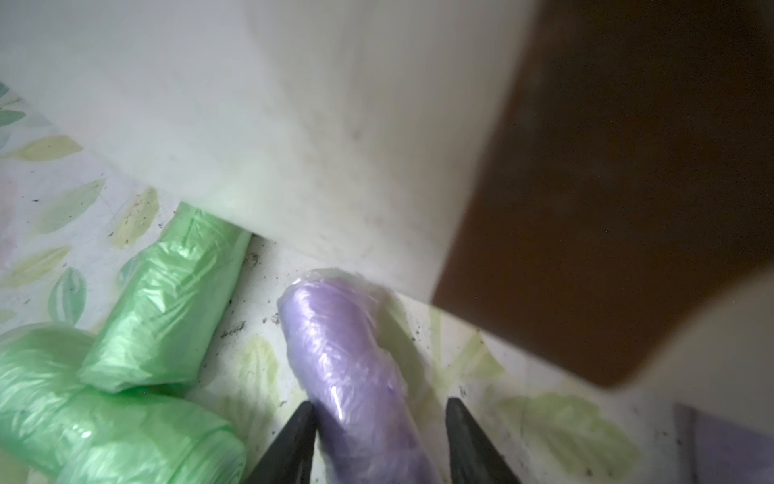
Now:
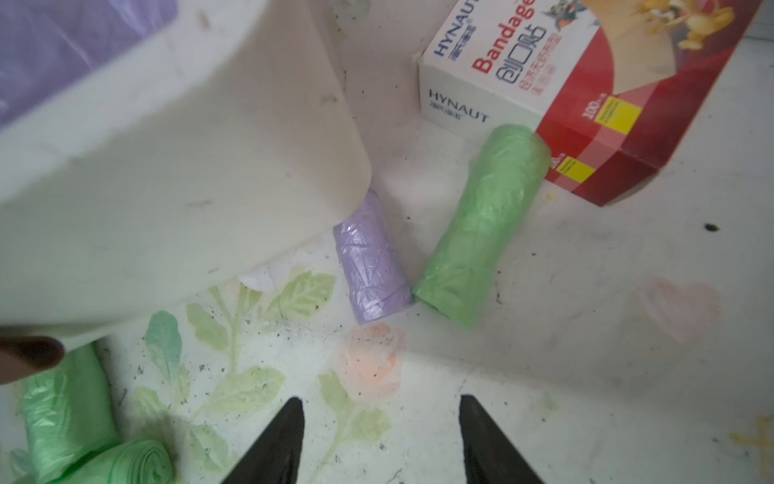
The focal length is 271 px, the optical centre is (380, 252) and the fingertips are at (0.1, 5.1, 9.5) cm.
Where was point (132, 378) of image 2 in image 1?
[261, 318]
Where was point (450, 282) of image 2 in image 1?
out of view
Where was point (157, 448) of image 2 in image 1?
[242, 467]
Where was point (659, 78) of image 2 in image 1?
out of view
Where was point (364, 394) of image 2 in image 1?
out of view
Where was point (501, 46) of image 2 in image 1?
out of view
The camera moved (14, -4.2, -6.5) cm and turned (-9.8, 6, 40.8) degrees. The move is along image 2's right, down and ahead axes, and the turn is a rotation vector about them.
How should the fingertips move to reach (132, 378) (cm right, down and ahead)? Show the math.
Match in image 1: (261, 318)
Lens distortion: small
Corrected for the turn = (261, 318) rotated by (9.8, -6, -40.8) degrees = (292, 346)
Disparity in x = 292 - 132 = 160 px
Pixels from centre = 292 - 380 = -88 px
Depth = (focal length * move right - pixels from centre * move ahead) / disparity = (271 * 14 - (-88) * (-6.5)) / 160 = (3794 - 572) / 160 = 3222 / 160 = 20.1 cm
Right of the camera: about -18.5 cm
Down from the camera: about 8.7 cm
From the fingertips = (right, down, depth) - fingertips = (-18.5, 8.7, 20.1) - (0.1, 5.1, 9.5) = (-18.6, 3.6, 10.6) cm
Would the fingertips close on that exact spot? no
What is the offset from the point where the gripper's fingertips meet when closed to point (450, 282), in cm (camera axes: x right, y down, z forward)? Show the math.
Match in image 1: out of view, so can't triangulate
Estimated depth: about 14.2 cm
Right of the camera = (x - centre x) * depth / focal length = (450 - 380) * 14.2 / 271 = 3.7 cm
Down from the camera = (y - centre y) * depth / focal length = (282 - 252) * 14.2 / 271 = 1.6 cm
From the fingertips = (right, down, depth) - fingertips = (3.7, 1.6, 14.2) - (0.1, 5.1, 9.5) = (3.6, -3.5, 4.7) cm
Would the fingertips close on that exact spot? no
